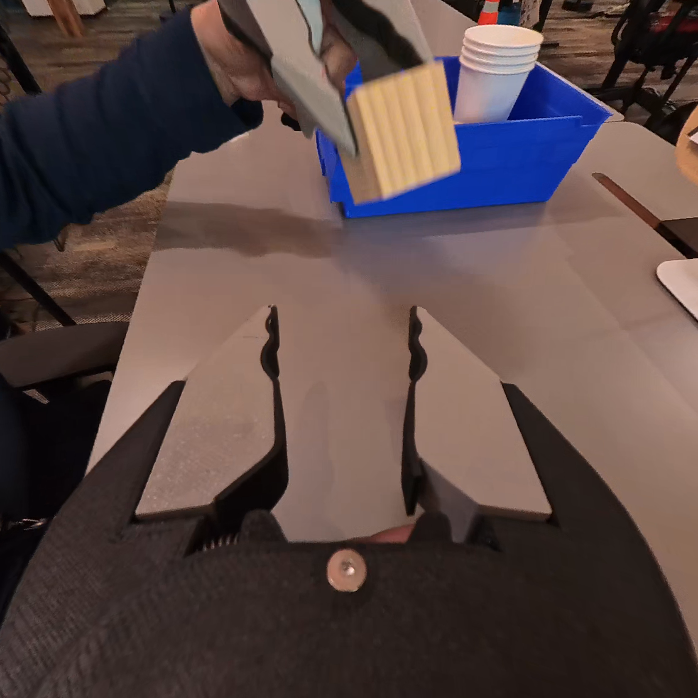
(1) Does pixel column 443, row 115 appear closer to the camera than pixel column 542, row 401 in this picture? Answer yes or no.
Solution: yes
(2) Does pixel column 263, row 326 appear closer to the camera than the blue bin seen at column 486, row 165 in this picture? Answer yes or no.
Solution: yes
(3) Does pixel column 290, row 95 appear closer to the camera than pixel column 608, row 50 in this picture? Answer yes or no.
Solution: yes
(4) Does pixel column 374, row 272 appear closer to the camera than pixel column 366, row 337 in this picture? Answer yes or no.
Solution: no
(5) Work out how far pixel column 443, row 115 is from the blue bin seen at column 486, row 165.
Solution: ~23.1 cm
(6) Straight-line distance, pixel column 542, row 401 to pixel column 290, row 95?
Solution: ~27.4 cm
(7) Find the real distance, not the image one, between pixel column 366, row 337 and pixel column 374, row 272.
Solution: ~8.7 cm
